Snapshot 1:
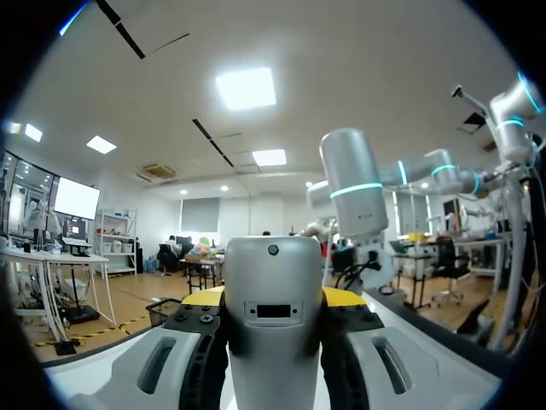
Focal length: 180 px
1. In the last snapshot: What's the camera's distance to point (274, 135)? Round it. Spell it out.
Two hundred seventy-four centimetres.
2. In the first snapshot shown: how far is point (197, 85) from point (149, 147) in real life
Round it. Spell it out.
One hundred seventy-eight centimetres.
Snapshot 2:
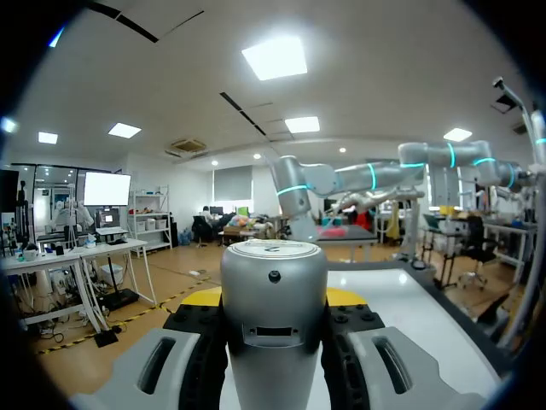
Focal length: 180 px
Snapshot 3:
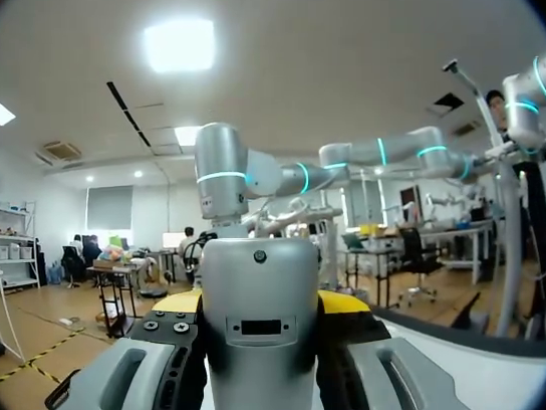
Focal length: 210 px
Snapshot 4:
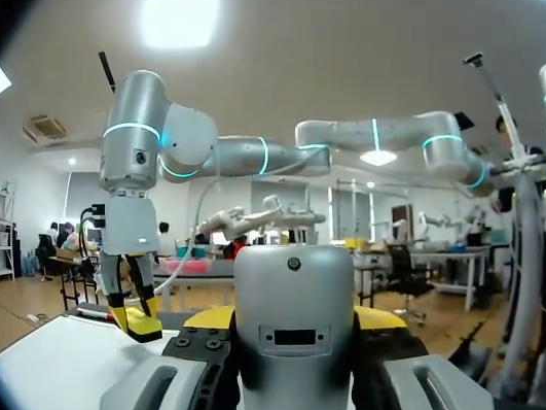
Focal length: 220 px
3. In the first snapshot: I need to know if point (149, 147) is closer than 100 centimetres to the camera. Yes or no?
No.
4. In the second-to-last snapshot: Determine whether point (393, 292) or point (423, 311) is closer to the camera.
Point (423, 311).
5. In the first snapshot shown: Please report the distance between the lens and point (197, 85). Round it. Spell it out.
One hundred fifty-four centimetres.
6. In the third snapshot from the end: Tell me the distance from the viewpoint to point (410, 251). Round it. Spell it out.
One hundred eighty-seven centimetres.
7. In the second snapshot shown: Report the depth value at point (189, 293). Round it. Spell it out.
One hundred ninety-four centimetres.
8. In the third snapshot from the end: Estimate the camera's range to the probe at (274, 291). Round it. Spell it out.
Seven centimetres.
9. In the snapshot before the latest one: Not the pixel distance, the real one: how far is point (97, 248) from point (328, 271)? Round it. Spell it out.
Four hundred seventy-seven centimetres.
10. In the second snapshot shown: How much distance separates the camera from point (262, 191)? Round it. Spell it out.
Five hundred twenty centimetres.
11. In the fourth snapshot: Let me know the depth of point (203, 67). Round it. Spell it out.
One hundred eighty-eight centimetres.
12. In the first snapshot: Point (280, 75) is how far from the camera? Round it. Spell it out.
One hundred fifty-five centimetres.
